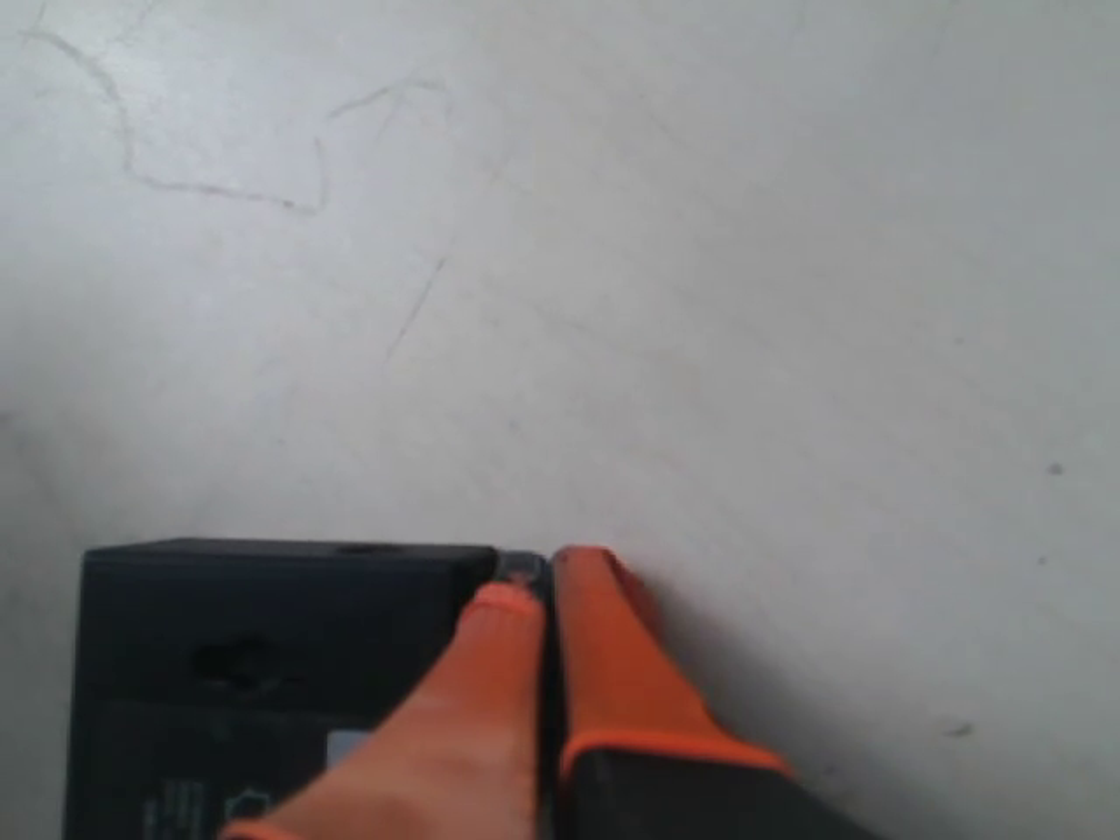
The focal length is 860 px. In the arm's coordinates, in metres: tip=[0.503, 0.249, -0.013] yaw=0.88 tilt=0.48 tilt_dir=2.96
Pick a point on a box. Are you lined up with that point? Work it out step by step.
Box: at (247, 665)
Where the gripper would land: (554, 612)
Error right in the image ≈ -0.032 m
Error up in the image ≈ -0.003 m
Image right, in the arm's axes = (cos(yaw), sin(yaw)) = (cos(0.88), sin(0.88)) = (0.637, 0.771)
Image up, in the arm's axes = (-sin(yaw), cos(yaw)) = (-0.771, 0.637)
Move = error right × image right + error up × image up = -0.032 × (0.637, 0.771) + (-0.003) × (-0.771, 0.637) = (-0.018, -0.027) m
Target = tip + move = (0.503, 0.249) + (-0.018, -0.027) = (0.485, 0.222) m
Length of the move = √((-0.018)² + (-0.027)²) = 0.032 m
Lined up (within 0.02 m)? 0.032 ≥ 0.02, so no
